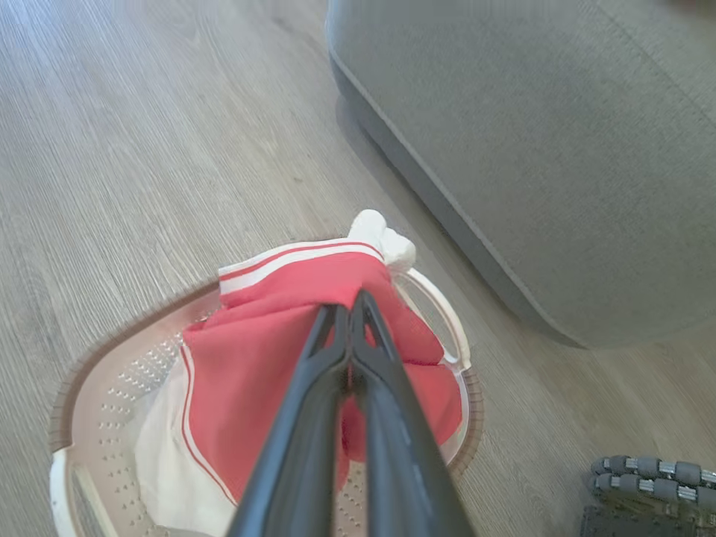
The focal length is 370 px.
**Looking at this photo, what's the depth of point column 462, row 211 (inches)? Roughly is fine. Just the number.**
17

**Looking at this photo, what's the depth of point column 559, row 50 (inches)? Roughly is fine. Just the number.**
11

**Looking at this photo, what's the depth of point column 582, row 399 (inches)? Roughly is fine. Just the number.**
20

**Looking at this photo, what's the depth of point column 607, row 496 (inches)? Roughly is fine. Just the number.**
16

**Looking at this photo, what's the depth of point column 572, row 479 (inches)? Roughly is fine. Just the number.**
18

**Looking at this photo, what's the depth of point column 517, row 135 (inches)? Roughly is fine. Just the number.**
13

